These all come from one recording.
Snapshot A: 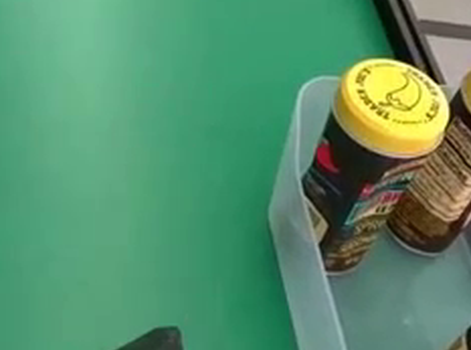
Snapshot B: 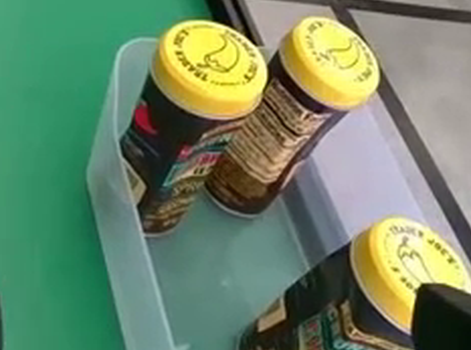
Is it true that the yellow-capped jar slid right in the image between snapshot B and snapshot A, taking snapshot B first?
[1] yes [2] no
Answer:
1
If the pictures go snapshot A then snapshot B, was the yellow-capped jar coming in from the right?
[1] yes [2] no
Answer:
1
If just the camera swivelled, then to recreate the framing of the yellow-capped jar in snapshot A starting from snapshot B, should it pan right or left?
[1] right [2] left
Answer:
2
